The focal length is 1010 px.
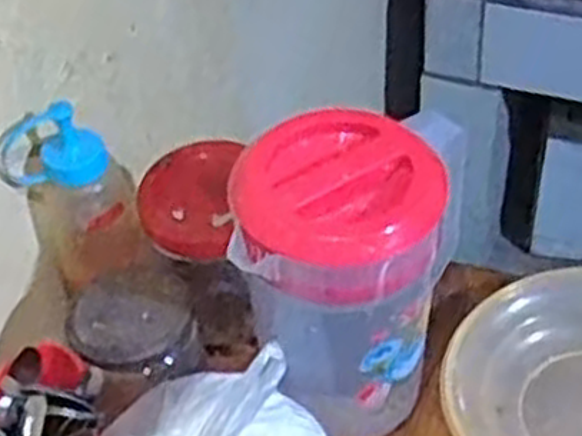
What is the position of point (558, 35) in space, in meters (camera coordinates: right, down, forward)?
(0.387, -0.266, 1.451)

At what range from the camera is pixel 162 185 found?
28.87 inches

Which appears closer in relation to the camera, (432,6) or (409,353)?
(409,353)

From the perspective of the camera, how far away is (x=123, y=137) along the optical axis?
86.9cm

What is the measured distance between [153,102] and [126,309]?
27.1 cm

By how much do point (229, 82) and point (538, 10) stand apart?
0.617 metres

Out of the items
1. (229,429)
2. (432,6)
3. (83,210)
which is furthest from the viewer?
(432,6)

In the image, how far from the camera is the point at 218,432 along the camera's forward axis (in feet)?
1.898

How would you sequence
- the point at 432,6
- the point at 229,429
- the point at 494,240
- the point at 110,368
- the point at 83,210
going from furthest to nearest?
the point at 494,240
the point at 432,6
the point at 83,210
the point at 110,368
the point at 229,429

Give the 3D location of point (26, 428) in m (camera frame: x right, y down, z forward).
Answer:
(-0.160, 0.128, 0.628)

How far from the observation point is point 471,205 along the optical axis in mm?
1745

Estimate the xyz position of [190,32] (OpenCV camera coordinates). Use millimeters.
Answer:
(-91, -170, 938)

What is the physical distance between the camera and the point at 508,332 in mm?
772

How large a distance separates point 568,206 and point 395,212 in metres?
1.275

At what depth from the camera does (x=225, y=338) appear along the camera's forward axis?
769 millimetres

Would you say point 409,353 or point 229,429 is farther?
point 409,353

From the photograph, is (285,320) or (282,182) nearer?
(282,182)

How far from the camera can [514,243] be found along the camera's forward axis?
186.1 cm

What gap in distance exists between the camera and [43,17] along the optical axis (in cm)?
71.9

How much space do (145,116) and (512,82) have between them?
79.2 cm

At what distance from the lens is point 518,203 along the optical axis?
1795mm

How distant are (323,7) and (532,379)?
858mm

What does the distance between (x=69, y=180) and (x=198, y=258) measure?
104 millimetres
